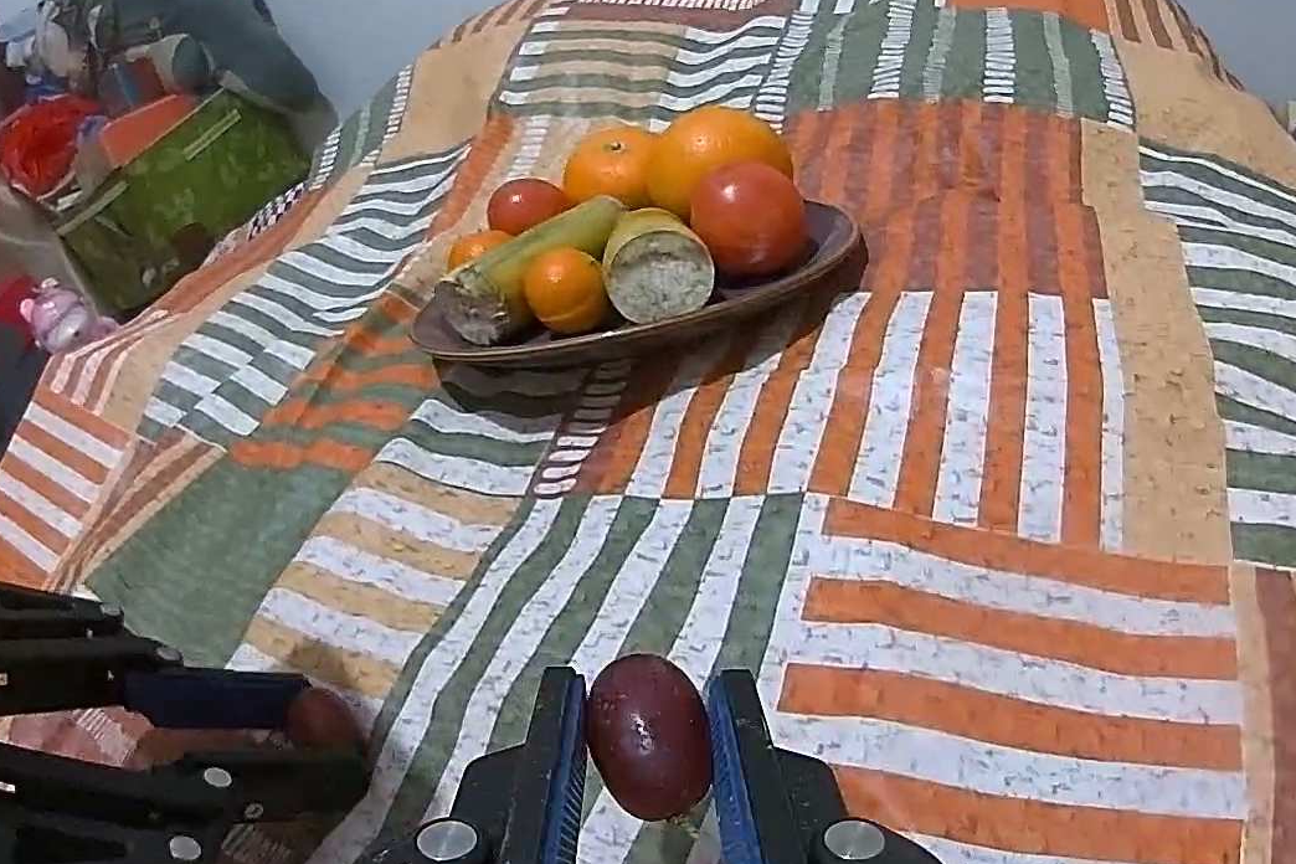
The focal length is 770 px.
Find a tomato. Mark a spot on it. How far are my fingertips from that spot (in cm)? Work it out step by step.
Where the fingertips would meet: pixel (645, 721), depth ≈ 12.9 cm
Tomato: pixel (519, 205), depth ≈ 35.0 cm
Forward = object depth - fingertip depth = 35.0 - 12.9 = 22.1 cm
Right of the fingertips ≈ -5.9 cm
Down from the fingertips ≈ -18.4 cm
Straight-line distance = sqrt(forward^2 + right^2 + down^2) = sqrt(22.1^2 + (-5.9)^2 + (-18.4)^2) = 29.4 cm
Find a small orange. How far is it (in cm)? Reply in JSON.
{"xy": [560, 283], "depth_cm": 27.7}
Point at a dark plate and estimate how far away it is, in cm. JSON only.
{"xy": [787, 283], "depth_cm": 24.4}
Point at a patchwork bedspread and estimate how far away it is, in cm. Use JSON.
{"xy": [1105, 530], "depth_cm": 18.0}
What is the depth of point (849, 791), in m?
0.156
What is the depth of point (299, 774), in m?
0.173
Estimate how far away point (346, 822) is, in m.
0.186
